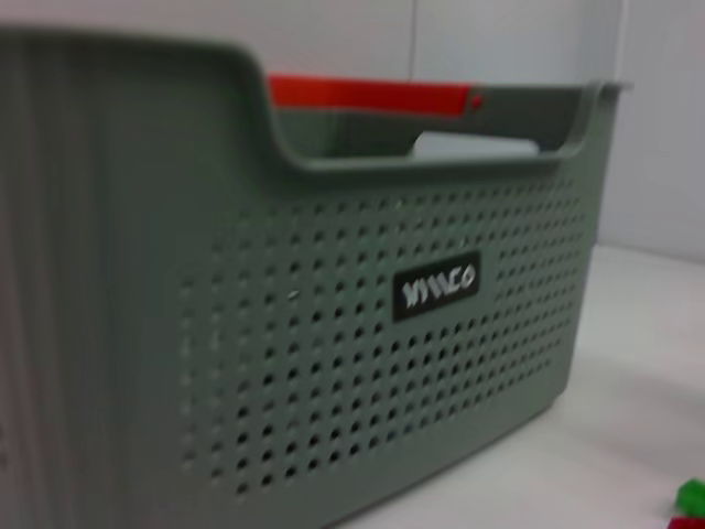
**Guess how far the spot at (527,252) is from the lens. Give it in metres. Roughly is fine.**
0.33 m

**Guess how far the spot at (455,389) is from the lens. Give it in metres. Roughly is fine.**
0.32 m

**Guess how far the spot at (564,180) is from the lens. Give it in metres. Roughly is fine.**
0.34 m

